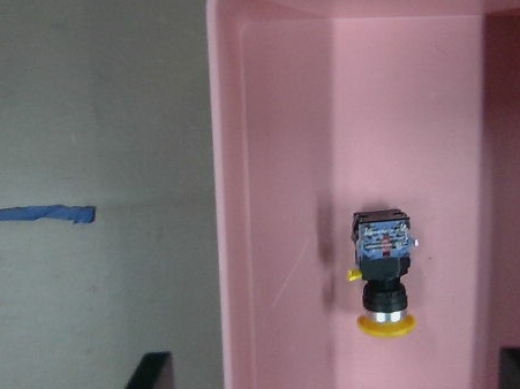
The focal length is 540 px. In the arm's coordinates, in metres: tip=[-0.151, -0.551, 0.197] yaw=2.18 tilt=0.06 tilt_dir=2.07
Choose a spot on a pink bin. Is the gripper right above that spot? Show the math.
Pink bin: pixel (483, 104)
Going straight down, the gripper lands at: (296, 225)
Error right in the picture ≈ 0.124 m
Error up in the picture ≈ 0.077 m
Picture right, in the arm's axes = (cos(yaw), sin(yaw)) = (cos(2.18), sin(2.18)) = (-0.572, 0.820)
Picture up, in the arm's axes = (-sin(yaw), cos(yaw)) = (-0.820, -0.572)
Move = error right × picture right + error up × picture up = 0.124 × (-0.572, 0.820) + 0.077 × (-0.820, -0.572) = (-0.134, 0.058) m
Goal = tip + move = (-0.151, -0.551) + (-0.134, 0.058) = (-0.285, -0.493) m
Length of the move = √((-0.134)² + 0.058²) = 0.146 m
Lined up (within 0.02 m)? 0.146 ≥ 0.02, so no
